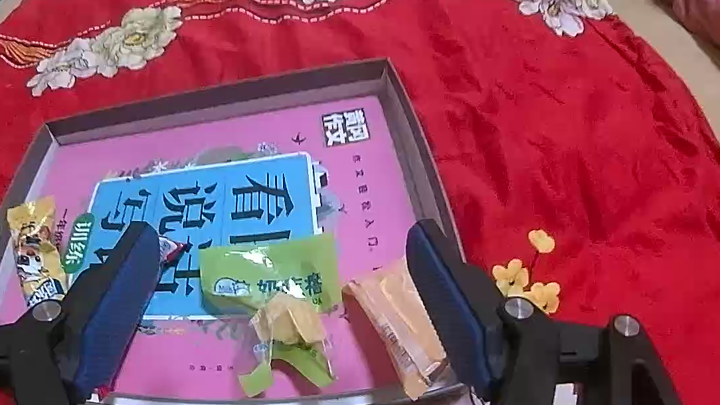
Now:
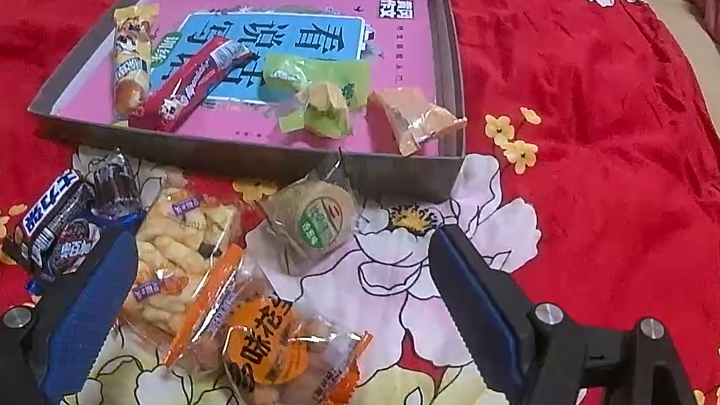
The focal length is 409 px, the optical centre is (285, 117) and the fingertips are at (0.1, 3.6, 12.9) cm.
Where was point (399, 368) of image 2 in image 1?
out of view
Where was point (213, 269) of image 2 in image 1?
out of view
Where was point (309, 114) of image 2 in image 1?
[275, 349]
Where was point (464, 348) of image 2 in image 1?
out of view
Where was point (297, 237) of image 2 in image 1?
out of view
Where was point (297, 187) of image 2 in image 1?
out of view
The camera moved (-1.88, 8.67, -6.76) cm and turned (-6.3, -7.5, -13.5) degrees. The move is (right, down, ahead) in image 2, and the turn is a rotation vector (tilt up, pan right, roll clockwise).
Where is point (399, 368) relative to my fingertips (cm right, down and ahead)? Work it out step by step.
In image 1: out of view, so can't triangulate
Depth by eye ≈ 15.3 cm
Right of the camera ≈ 5.1 cm
Down from the camera ≈ 11.2 cm
From the fingertips = (right, down, depth) - fingertips = (5.1, 11.2, 15.3) - (0.1, 3.6, 12.9) = (5.0, 7.6, 2.4) cm
Would closing now pinch that exact spot? no
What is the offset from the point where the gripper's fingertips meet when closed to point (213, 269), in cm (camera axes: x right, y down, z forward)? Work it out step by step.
In image 1: out of view, so can't triangulate
Depth by eye ≈ 18.5 cm
Right of the camera ≈ -3.5 cm
Down from the camera ≈ 7.3 cm
From the fingertips = (right, down, depth) - fingertips = (-3.5, 7.3, 18.5) - (0.1, 3.6, 12.9) = (-3.6, 3.7, 5.6) cm
Would closing now pinch that exact spot? no
